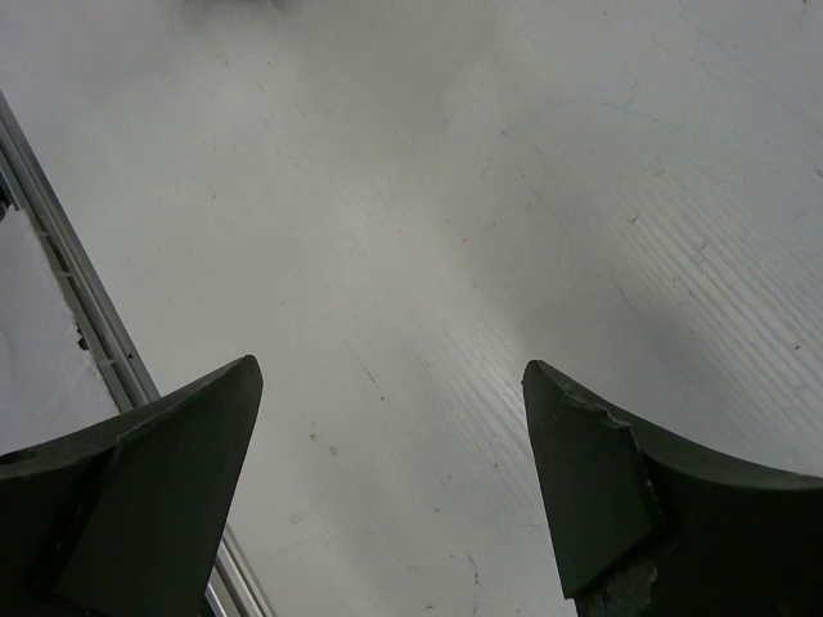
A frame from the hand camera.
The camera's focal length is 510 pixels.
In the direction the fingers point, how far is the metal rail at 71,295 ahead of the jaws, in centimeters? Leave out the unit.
19.6
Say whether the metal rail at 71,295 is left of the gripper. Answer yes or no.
Yes.
